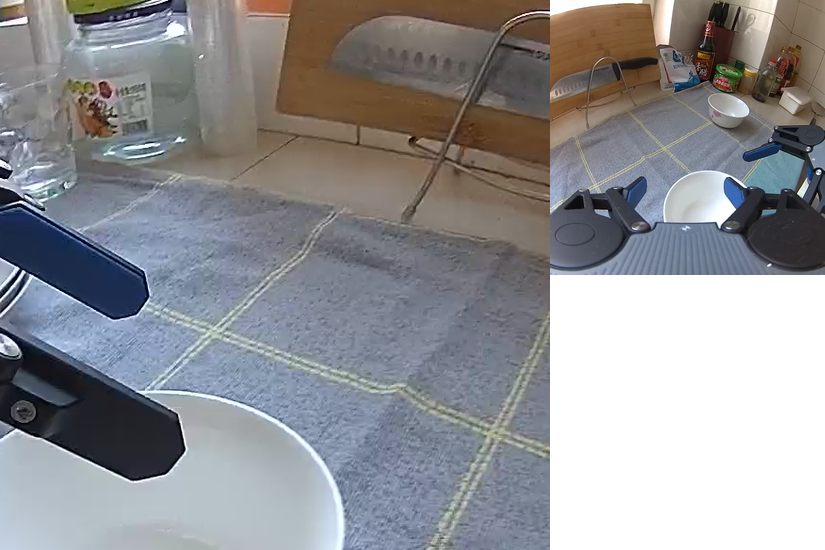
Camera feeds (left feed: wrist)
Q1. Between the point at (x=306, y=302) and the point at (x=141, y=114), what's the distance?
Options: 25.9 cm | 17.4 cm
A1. 25.9 cm

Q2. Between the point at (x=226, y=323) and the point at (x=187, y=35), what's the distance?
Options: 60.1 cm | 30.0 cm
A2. 30.0 cm

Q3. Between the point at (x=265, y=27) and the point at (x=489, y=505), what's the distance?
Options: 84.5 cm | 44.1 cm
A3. 44.1 cm

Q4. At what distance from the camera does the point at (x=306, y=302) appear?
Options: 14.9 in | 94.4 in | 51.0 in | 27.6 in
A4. 14.9 in

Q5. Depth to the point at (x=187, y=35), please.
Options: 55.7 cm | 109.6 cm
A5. 55.7 cm

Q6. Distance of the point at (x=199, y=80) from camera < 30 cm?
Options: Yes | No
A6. No

